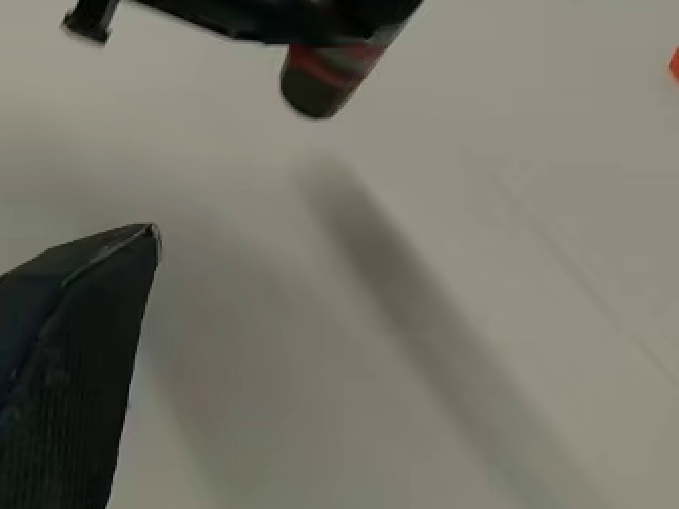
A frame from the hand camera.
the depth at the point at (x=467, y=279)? About 38.3 centimetres from the camera.
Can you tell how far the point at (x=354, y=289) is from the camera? It's 36.3 centimetres away.
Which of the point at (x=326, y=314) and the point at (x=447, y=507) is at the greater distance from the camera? The point at (x=326, y=314) is the more distant one.
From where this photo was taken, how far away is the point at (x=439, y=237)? Somewhere near 39.8 centimetres.
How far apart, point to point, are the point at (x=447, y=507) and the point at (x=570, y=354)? Looks like 10.2 centimetres.
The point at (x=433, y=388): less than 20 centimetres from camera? No
